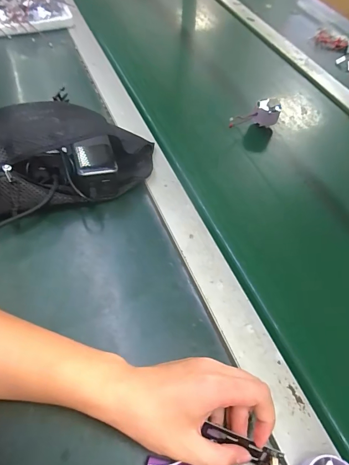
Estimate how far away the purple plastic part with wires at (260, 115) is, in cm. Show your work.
Opposite edges: (230, 118), (278, 118)
Real span ~ 8.8 cm
Span in the image = 278 - 230 = 48 px
Focal length ~ 330 px
Distance from the camera = focal length * real span / span in the image = 330 * 8.8 / 48 = 60.5 cm
